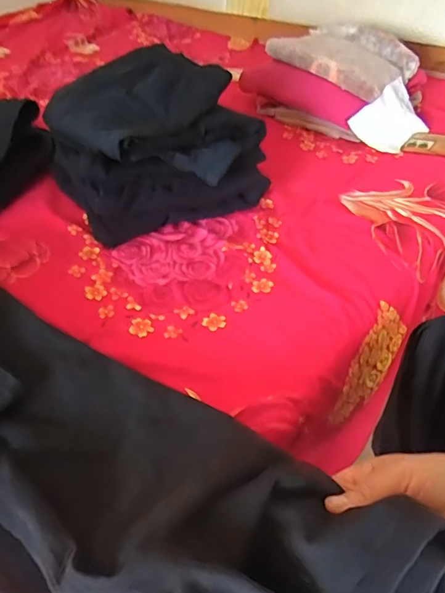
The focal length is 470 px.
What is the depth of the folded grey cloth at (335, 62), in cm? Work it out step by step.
Opposite edges: (266, 44), (418, 66)
Actual size ≈ 33.7 cm
Size in pixels = √((418 - 266)² + (66 - 44)²) = 154 px
Distance = focal length × actual size / size in pixels = 470 × 33.7 / 154 = 102.9 cm
